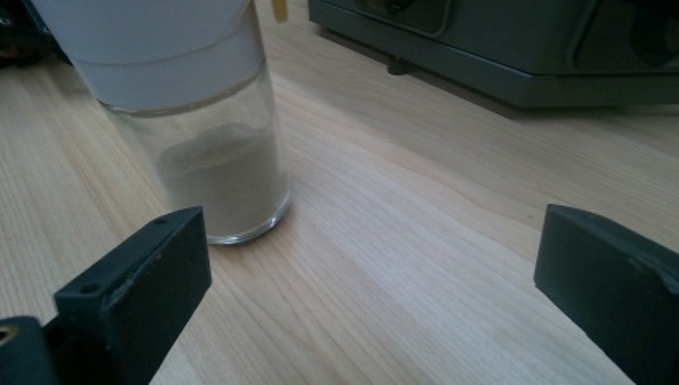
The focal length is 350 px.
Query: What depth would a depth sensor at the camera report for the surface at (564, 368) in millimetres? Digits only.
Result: 141
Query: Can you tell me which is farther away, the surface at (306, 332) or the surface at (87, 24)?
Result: surface at (306, 332)
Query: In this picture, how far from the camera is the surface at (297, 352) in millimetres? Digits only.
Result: 149
